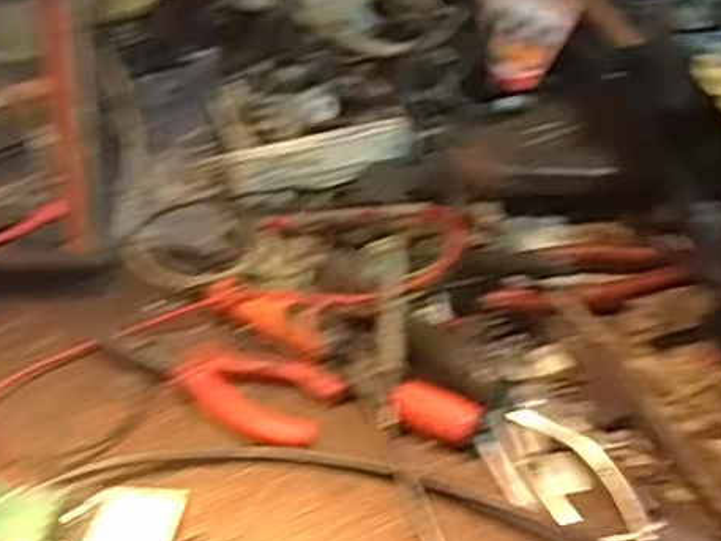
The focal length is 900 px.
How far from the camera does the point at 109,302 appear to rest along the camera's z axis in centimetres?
56.0

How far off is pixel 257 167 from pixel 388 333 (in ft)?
0.663

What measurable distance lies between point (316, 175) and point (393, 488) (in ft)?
0.892

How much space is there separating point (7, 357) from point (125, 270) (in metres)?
0.085

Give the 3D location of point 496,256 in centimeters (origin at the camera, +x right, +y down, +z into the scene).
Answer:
(8.0, -0.8, 53.1)

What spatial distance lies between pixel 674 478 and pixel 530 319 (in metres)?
0.129

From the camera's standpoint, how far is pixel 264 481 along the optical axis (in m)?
0.455

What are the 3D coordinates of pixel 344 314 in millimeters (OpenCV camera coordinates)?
(-9, 26, 528)

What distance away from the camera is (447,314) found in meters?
0.543

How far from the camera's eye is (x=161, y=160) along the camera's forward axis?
64.8cm

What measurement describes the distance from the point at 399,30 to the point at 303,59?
0.247ft

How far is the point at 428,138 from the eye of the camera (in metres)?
0.658

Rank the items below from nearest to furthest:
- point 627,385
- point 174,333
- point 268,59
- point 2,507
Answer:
point 2,507 < point 627,385 < point 174,333 < point 268,59

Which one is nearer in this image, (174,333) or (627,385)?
(627,385)

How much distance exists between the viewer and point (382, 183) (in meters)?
0.627

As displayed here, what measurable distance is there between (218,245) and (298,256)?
55 millimetres

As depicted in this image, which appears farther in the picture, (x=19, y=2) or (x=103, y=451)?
(x=19, y=2)

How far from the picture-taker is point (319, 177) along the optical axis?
64.8 centimetres

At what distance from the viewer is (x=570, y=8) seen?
651 millimetres

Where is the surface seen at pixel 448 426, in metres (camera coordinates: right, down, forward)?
(0.046, 0.081, 0.463)

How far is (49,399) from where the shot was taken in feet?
1.668

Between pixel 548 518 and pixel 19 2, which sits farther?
pixel 19 2

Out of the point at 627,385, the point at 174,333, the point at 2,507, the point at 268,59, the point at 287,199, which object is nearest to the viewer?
the point at 2,507
